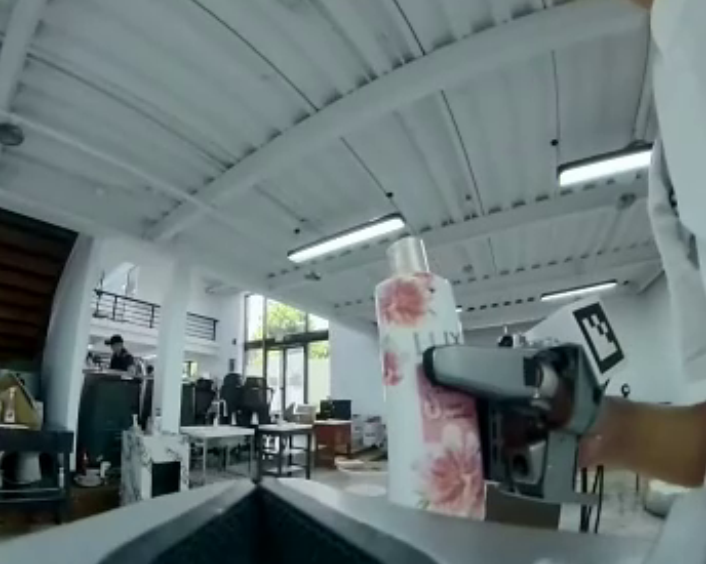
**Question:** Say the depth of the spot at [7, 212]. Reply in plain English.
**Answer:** The spot at [7, 212] is at a depth of 1756 mm.

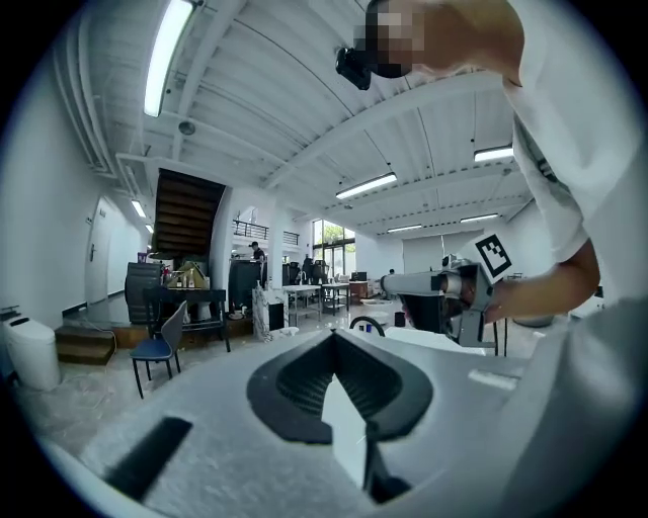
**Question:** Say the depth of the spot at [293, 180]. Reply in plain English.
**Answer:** The spot at [293, 180] is at a depth of 2892 mm.

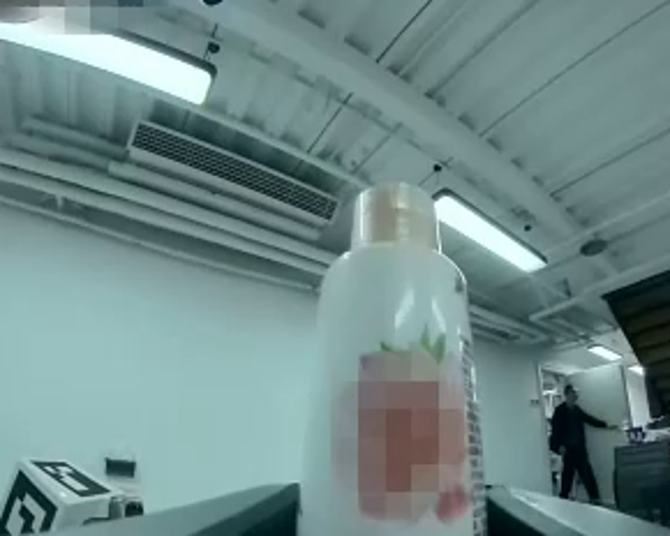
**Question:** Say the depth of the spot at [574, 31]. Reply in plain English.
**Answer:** The spot at [574, 31] is at a depth of 1268 mm.

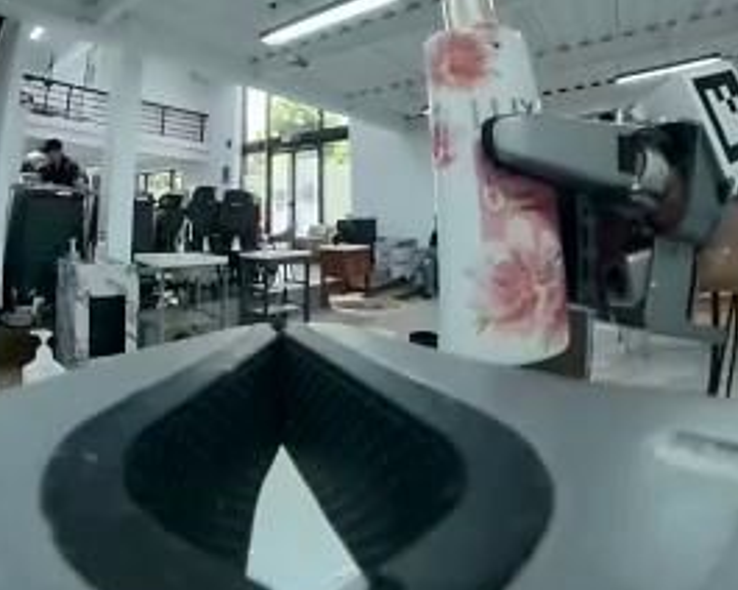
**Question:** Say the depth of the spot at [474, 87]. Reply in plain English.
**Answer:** The spot at [474, 87] is at a depth of 205 mm.

